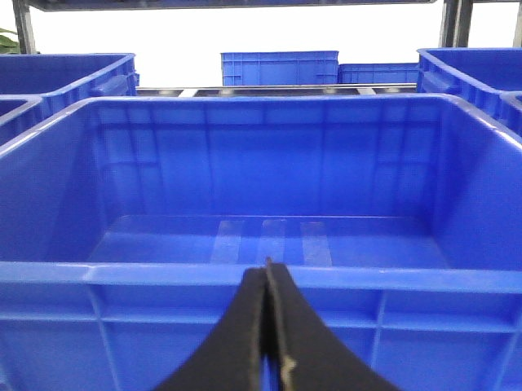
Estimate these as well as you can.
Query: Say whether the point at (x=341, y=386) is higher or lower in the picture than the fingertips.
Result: Lower.
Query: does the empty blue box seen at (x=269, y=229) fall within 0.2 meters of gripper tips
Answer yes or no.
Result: No.
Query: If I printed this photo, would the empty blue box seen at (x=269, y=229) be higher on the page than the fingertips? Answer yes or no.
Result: Yes.
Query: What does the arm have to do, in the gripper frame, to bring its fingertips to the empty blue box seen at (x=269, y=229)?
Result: 0.008 meters to the right, 0.157 meters down and 0.355 meters forward.
